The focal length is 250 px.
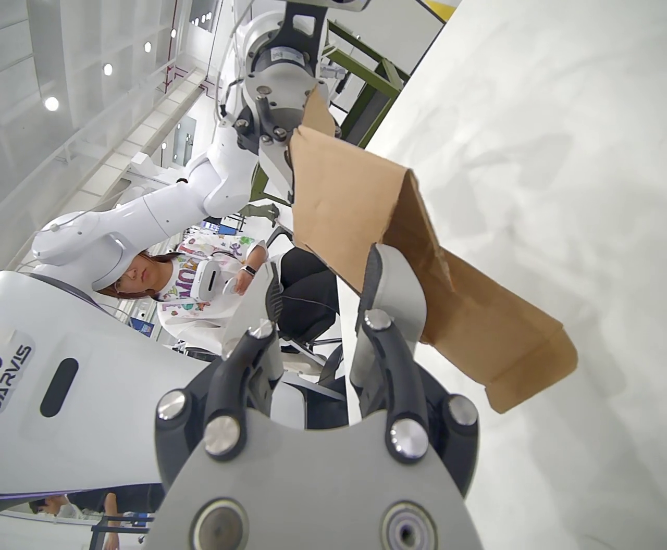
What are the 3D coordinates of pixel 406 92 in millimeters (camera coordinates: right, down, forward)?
(153, -318, 460)

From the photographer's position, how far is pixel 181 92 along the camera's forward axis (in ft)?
18.38

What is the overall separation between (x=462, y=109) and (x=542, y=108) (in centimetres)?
11.5

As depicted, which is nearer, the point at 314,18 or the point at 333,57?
the point at 314,18

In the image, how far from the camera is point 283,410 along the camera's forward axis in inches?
20.32

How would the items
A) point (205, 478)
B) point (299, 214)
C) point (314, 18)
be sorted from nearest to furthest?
1. point (205, 478)
2. point (299, 214)
3. point (314, 18)

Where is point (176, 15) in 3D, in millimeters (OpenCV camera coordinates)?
(-3241, -5278, 4906)

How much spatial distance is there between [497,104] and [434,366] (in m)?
0.32

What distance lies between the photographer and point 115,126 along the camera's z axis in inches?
187.38

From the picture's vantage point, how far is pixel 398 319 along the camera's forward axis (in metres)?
0.09

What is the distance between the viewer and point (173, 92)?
18.252ft

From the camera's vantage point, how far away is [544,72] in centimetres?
23.2

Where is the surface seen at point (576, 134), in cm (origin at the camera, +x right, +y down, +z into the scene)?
(22.1, -11.1, 19.8)

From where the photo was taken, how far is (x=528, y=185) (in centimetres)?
23.0

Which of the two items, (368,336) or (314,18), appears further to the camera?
(314,18)

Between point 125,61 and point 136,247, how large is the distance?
642.6 centimetres

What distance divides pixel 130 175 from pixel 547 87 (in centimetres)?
645.5

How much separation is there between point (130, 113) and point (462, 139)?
7.05 meters

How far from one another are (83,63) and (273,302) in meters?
6.06

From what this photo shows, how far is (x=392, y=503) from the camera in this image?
0.05 meters

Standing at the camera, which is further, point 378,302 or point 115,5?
point 115,5

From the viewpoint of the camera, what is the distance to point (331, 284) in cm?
77.5

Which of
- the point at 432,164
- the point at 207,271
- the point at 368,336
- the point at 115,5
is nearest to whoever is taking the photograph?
the point at 368,336
